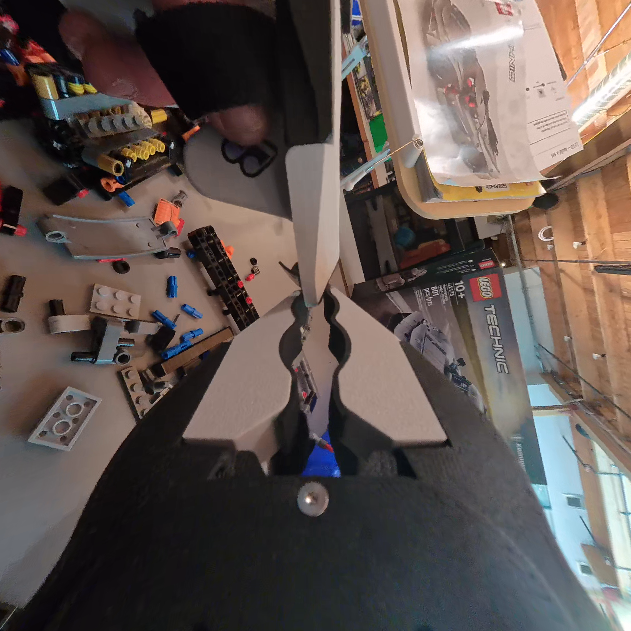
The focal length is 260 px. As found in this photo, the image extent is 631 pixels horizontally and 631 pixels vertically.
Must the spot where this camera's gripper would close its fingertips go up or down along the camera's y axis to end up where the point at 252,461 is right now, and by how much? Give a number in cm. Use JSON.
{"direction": "down", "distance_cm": 4.7}

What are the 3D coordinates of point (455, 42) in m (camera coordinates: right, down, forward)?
(0.169, -0.329, 0.319)

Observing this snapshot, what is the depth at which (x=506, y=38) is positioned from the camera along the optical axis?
13.56 inches

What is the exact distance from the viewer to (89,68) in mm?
92

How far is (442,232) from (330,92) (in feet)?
4.015

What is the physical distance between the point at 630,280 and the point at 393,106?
19.547 ft

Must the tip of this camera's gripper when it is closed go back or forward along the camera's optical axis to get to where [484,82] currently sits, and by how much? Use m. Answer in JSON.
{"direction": "forward", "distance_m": 0.183}

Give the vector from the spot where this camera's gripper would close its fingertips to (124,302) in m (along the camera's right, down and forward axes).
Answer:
(-0.112, 0.007, 0.002)

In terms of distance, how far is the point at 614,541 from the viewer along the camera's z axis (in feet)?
15.281

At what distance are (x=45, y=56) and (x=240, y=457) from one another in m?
0.220

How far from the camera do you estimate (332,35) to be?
0.216 ft

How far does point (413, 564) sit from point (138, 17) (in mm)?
171

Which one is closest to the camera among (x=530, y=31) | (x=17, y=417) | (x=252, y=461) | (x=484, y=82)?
(x=252, y=461)

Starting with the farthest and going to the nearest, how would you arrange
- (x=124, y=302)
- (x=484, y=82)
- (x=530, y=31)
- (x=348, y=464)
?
1. (x=530, y=31)
2. (x=484, y=82)
3. (x=348, y=464)
4. (x=124, y=302)

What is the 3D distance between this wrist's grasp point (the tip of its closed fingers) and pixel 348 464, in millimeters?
177

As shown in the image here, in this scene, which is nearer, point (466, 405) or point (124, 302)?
point (466, 405)

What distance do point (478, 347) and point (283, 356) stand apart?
0.468 metres

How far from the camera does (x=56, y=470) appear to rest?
0.118m

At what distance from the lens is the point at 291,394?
0.245 ft

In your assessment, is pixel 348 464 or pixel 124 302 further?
pixel 348 464

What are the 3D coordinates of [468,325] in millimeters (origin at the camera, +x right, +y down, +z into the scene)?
(264, 18, 455)

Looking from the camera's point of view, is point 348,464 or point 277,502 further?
point 348,464

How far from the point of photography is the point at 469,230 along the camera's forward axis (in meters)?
1.079

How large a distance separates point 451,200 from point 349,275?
0.913ft

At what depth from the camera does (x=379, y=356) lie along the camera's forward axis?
88 mm

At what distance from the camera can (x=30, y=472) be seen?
0.364 ft

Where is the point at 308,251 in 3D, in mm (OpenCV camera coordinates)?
(-3, -25, 104)
